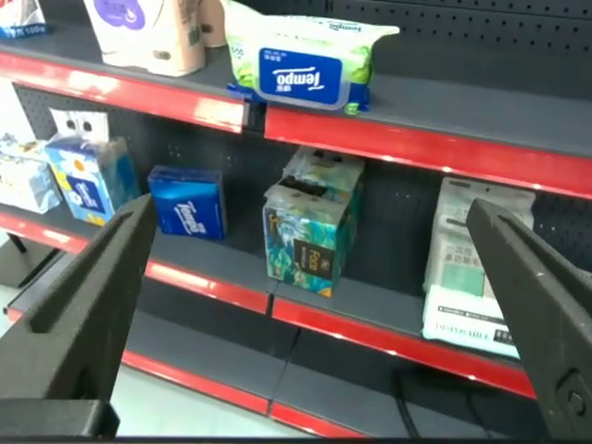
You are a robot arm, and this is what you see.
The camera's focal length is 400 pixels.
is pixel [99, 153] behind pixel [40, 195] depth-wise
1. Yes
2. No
2.

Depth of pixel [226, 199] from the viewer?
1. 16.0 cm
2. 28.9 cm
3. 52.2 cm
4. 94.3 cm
4.

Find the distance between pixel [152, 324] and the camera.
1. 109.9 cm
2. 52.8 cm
1.

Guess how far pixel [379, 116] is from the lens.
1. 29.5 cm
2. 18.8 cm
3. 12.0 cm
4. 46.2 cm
4.

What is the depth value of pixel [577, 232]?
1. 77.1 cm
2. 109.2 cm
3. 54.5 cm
1.

